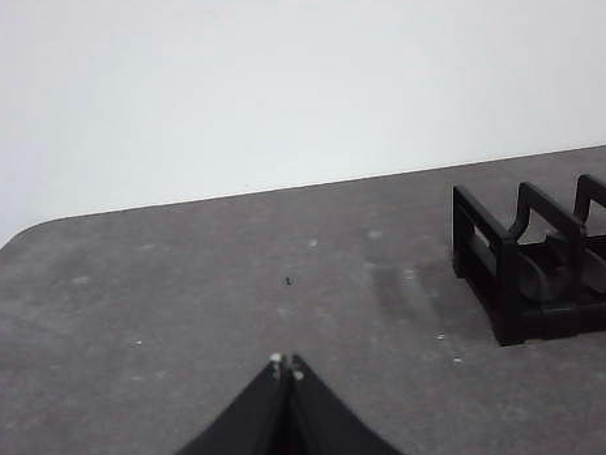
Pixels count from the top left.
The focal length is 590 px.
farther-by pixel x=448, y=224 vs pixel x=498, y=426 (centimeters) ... 28.0
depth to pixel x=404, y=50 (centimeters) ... 74.5
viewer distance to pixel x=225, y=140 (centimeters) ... 76.2
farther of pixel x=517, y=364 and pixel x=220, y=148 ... pixel x=220, y=148
